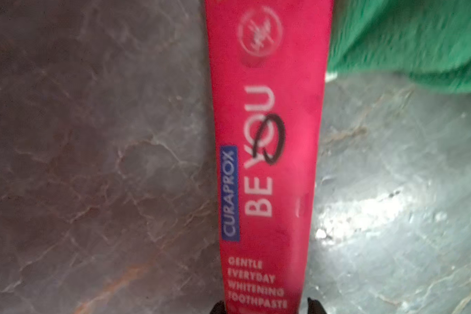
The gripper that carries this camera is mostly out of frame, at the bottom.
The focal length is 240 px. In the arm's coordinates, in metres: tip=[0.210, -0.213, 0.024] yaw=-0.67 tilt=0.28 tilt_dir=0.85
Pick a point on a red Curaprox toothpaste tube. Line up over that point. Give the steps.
Red Curaprox toothpaste tube: pixel (261, 197)
Spot straight below the gripper: (268, 312)
Gap right in the picture ≈ -0.002 m
Gap up in the picture ≈ 0.047 m
Picture right, in the arm's axes = (cos(yaw), sin(yaw)) = (cos(-0.67), sin(-0.67)) = (0.784, -0.621)
Picture up, in the arm's axes = (-sin(yaw), cos(yaw)) = (0.621, 0.784)
Move = gap right × picture right + gap up × picture up = -0.002 × (0.784, -0.621) + 0.047 × (0.621, 0.784) = (0.028, 0.038) m
Target = tip + move = (0.210, -0.213) + (0.028, 0.038) = (0.238, -0.175) m
Length of the move = √(0.028² + 0.038²) = 0.047 m
Lined up before the move (within 0.02 m)? 0.047 ≥ 0.02, so no
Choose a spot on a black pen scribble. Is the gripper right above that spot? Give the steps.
Black pen scribble: pixel (270, 139)
Spot straight below the gripper: (268, 312)
Gap right in the picture ≈ 0.001 m
Gap up in the picture ≈ 0.065 m
Picture right, in the arm's axes = (cos(yaw), sin(yaw)) = (cos(-0.67), sin(-0.67)) = (0.784, -0.621)
Picture up, in the arm's axes = (-sin(yaw), cos(yaw)) = (0.621, 0.784)
Move = gap right × picture right + gap up × picture up = 0.001 × (0.784, -0.621) + 0.065 × (0.621, 0.784) = (0.041, 0.050) m
Target = tip + move = (0.210, -0.213) + (0.041, 0.050) = (0.251, -0.163) m
Length of the move = √(0.041² + 0.050²) = 0.065 m
Lined up (within 0.02 m)? 0.065 ≥ 0.02, so no
